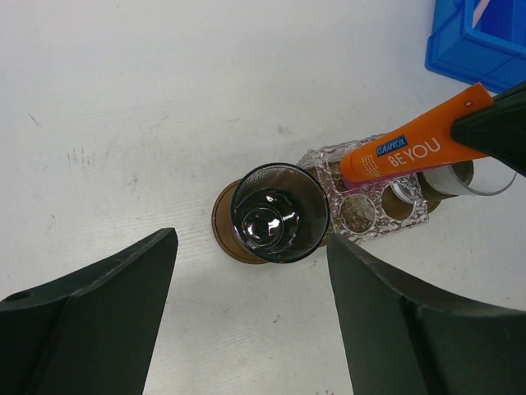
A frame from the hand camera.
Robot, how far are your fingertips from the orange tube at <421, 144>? Estimated at 132 millimetres.
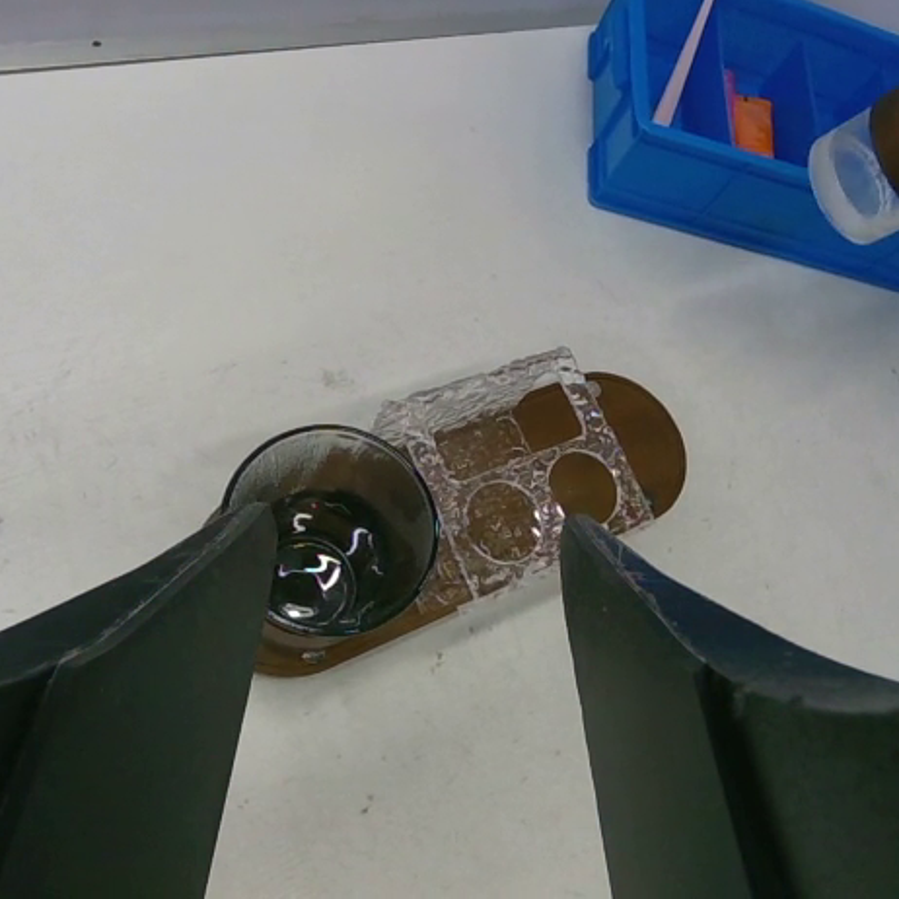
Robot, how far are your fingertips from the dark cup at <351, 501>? Estimated at 188 millimetres.
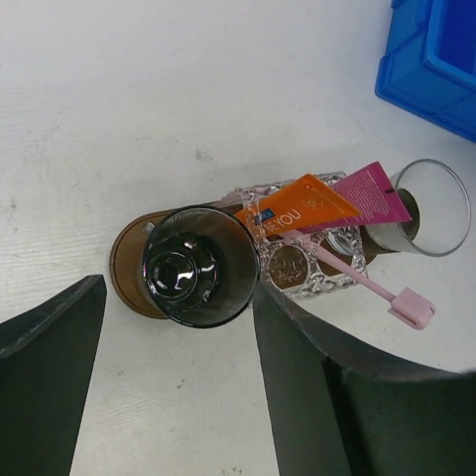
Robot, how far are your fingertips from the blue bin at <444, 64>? Estimated at 439 millimetres.
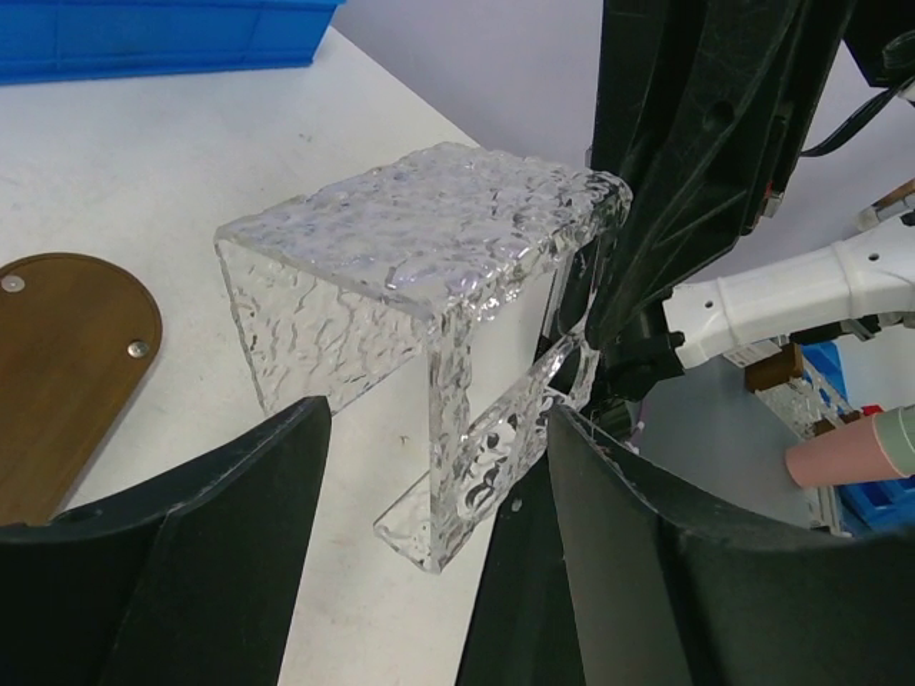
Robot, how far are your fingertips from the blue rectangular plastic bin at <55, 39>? Estimated at 447 millimetres.
